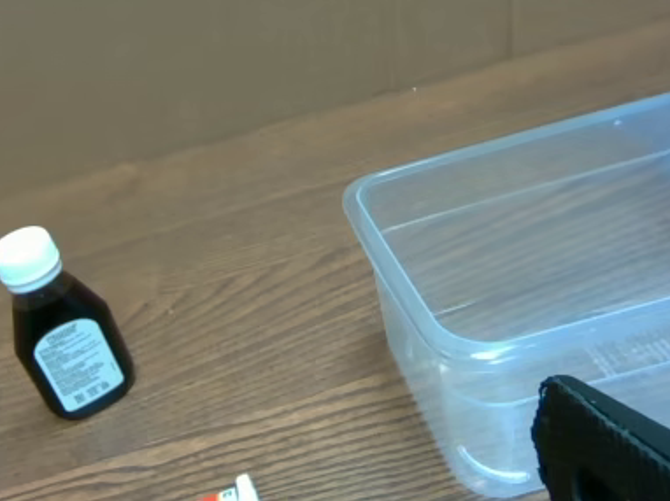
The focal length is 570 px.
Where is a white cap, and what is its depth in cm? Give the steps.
Location: (23, 253)
Edges: (11, 234), (40, 286)
Size in the image = √((40 - 11)² + (286 - 234)²) = 60 px
Real size ≈ 3.0 cm
Depth = focal length · real size / size in the image = 570 · 3.0 / 60 = 28.5 cm
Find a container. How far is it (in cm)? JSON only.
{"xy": [549, 270], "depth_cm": 34.0}
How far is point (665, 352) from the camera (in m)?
0.209
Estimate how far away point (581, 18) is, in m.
0.631
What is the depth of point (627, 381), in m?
0.209
